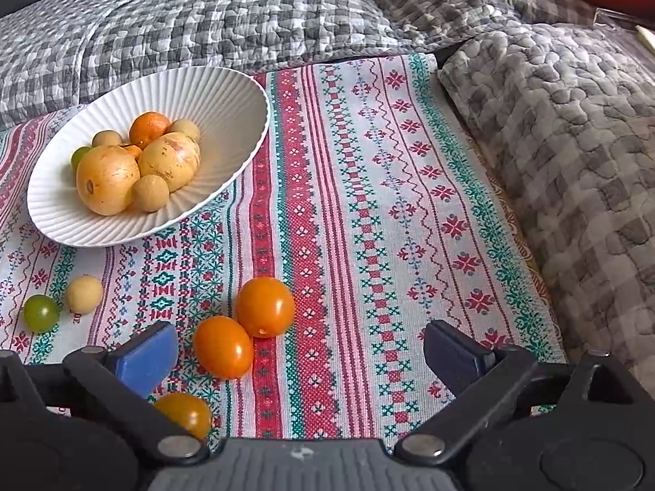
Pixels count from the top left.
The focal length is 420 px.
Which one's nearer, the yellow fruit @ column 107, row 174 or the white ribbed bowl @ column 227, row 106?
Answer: the yellow fruit
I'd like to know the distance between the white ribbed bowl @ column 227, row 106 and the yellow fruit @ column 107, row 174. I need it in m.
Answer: roughly 0.122 metres
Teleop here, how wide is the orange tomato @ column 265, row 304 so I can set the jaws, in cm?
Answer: roughly 3.2 centimetres
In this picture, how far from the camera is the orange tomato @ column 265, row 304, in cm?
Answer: roughly 21.8 centimetres
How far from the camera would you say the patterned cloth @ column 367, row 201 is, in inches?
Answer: roughly 10.7 inches
